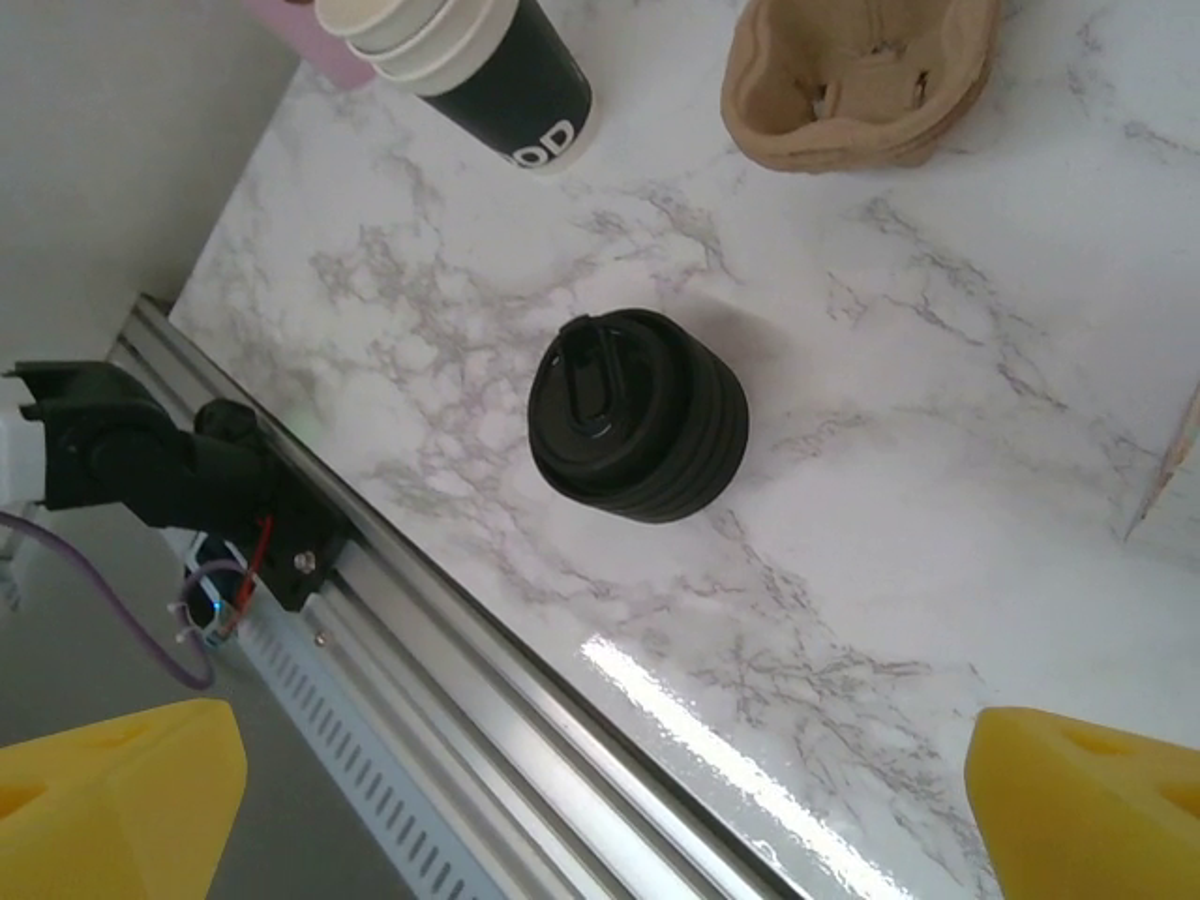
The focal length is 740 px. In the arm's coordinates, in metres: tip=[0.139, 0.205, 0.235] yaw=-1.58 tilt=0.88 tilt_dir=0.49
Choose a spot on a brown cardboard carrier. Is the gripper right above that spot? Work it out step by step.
Brown cardboard carrier: at (835, 85)
Going straight down, the gripper lands at: (907, 711)
Offset right in the picture ~ 0.005 m, ignoring height (the point only appears left of the landing spot because of the viewpoint)
Offset up in the picture ~ 0.274 m
Picture right, in the arm's axes = (cos(yaw), sin(yaw)) = (cos(-1.58), sin(-1.58)) = (-0.009, -1.000)
Picture up, in the arm's axes = (-sin(yaw), cos(yaw)) = (1.000, -0.009)
Move = offset right * picture right + offset up * picture up = 0.005 * (-0.009, -1.000) + 0.274 * (1.000, -0.009) = (0.274, -0.007) m
Target = tip + move = (0.139, 0.205) + (0.274, -0.007) = (0.413, 0.198) m
Distance to move = sqrt(0.274**2 + (-0.007)**2) = 0.274 m
Lined up (within 0.02 m)? 0.274 >= 0.02, so no
